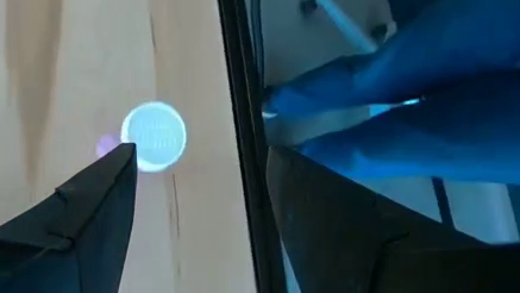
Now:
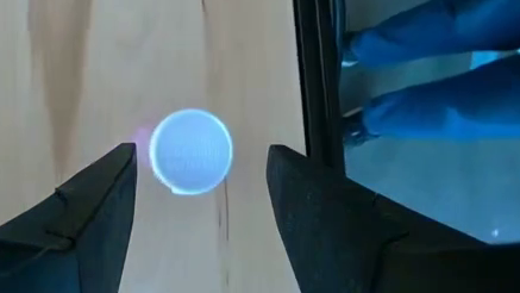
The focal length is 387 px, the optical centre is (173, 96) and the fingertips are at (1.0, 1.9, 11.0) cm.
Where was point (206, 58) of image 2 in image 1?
[156, 80]
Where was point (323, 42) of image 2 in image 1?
[249, 82]
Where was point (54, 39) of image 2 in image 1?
[28, 62]
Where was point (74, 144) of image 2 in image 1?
[44, 152]
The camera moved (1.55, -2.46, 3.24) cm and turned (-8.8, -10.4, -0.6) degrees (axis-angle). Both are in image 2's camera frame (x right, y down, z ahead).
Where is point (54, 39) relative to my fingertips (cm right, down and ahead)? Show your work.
Same point in image 1: (28, 62)
Lens distortion: small
Corrected for the turn = (28, 62) rotated by (8.8, 10.4, 0.6) degrees = (102, 3)
Parallax in x = 102 − 54 = 48 px
Pixels from centre = 102 − 173 = -71 px
Depth = (focal length × move right − pixels from centre × move ahead) / parallax = (387 × 1.55 − (-71) × 3.24) / 48 = (599.85 − (-230.04)) / 48 = 829.89 / 48 = 17.3 cm
Right of the camera = (x − centre x) × depth / focal length = (54 − 173) × 17.3 / 387 = -5.3 cm
Down from the camera = (y − centre y) × depth / focal length = (39 − 96) × 17.3 / 387 = -2.5 cm
From the fingertips = (right, down, depth) − fingertips = (-5.3, -2.5, 17.3) − (1.0, 1.9, 11.0) = (-6.3, -4.4, 6.3) cm
Would the fingertips close on that exact spot? no
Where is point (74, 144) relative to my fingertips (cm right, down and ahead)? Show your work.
Same point in image 1: (44, 152)
Lens distortion: small
Corrected for the turn = (44, 152) rotated by (8.8, 10.4, 0.6) degrees = (119, 90)
Parallax in y = 90 − 144 = -54 px
Pixels from centre = 90 − 96 = -6 px
Depth = (focal length × move down − pixels from centre × move ahead) / parallax = (387 × (-2.46) − (-6) × 3.24) / (-54) = (-952.02 − (-19.44)) / (-54) = -932.58 / (-54) = 17.3 cm
Right of the camera = (x − centre x) × depth / focal length = (74 − 173) × 17.3 / 387 = -4.4 cm
Down from the camera = (y − centre y) × depth / focal length = (144 − 96) × 17.3 / 387 = 2.1 cm
From the fingertips = (right, down, depth) − fingertips = (-4.4, 2.1, 17.3) − (1.0, 1.9, 11.0) = (-5.4, 0.2, 6.3) cm
Would the fingertips close on that exact spot? no
